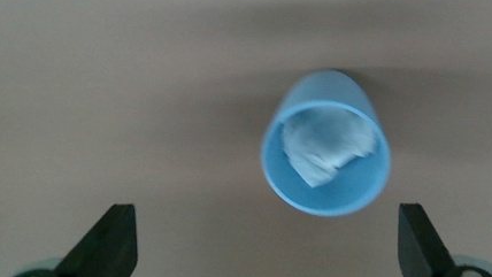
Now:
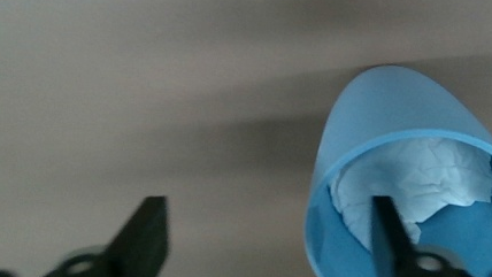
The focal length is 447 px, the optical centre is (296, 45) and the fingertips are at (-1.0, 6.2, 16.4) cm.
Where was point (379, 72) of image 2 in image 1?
[322, 73]
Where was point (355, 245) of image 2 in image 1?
[296, 175]
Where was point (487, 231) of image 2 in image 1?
[367, 174]
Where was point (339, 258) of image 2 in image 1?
[286, 177]
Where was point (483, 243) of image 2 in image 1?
[363, 181]
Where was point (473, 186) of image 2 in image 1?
[368, 145]
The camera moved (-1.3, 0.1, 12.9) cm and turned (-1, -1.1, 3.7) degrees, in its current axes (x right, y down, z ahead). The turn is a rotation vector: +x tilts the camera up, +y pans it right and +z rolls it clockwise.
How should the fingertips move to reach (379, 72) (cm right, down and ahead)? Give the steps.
In image 1: (322, 73)
Lens distortion: small
Corrected for the turn = (322, 73) rotated by (1, 1.1, -3.7) degrees = (332, 63)
Disparity in x = 332 − 379 = -47 px
Pixels from centre = 332 − 296 = 36 px
Depth = (focal length × move right − pixels from centre × move ahead) / disparity = (447 × (-1.3) − 36 × 12.9) / (-47) = (-581.1 − 464.4) / (-47) = -1045.5 / (-47) = 22.2 cm
Right of the camera = (x − centre x) × depth / focal length = (379 − 296) × 22.2 / 447 = 4.1 cm
Down from the camera = (y − centre y) × depth / focal length = (72 − 45) × 22.2 / 447 = 1.3 cm
From the fingertips = (right, down, depth) − fingertips = (4.1, 1.3, 22.2) − (-1.0, 6.2, 16.4) = (5.1, -4.9, 5.8) cm
Between the fingers? no
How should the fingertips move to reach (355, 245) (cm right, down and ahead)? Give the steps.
In image 1: (296, 175)
Lens distortion: small
Corrected for the turn = (296, 175) rotated by (1, 1.1, -3.7) degrees = (313, 166)
Disparity in y = 166 − 245 = -79 px
Pixels from centre = 166 − 45 = 121 px
Depth = (focal length × move down − pixels from centre × move ahead) / disparity = (447 × 0.1 − 121 × 12.9) / (-79) = (44.7 − 1560.9) / (-79) = -1516.2 / (-79) = 19.2 cm
Right of the camera = (x − centre x) × depth / focal length = (355 − 296) × 19.2 / 447 = 2.5 cm
Down from the camera = (y − centre y) × depth / focal length = (245 − 45) × 19.2 / 447 = 8.6 cm
From the fingertips = (right, down, depth) − fingertips = (2.5, 8.6, 19.2) − (-1.0, 6.2, 16.4) = (3.5, 2.4, 2.8) cm
Between the fingers? no
